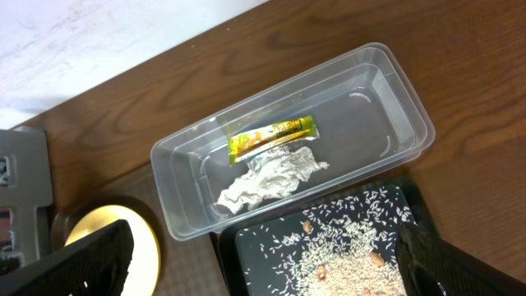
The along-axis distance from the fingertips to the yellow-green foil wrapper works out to 29.1 cm.
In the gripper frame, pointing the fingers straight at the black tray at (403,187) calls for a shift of 18.9 cm right and 12.6 cm down.
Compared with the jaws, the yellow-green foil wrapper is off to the left.
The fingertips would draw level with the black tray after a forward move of 22.9 cm.
